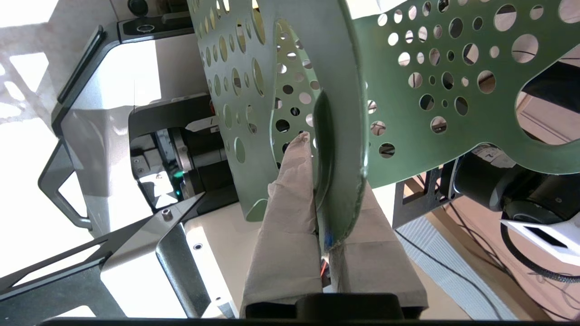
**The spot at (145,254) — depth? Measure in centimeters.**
That's 40.6 cm.

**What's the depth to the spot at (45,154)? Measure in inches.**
It's roughly 26.9 in from the lens.

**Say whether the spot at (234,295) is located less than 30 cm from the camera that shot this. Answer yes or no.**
no

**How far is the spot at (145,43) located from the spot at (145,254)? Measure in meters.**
About 0.280 m, straight-line.

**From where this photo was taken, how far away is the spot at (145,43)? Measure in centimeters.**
37.4 cm from the camera.

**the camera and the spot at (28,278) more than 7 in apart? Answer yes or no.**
yes

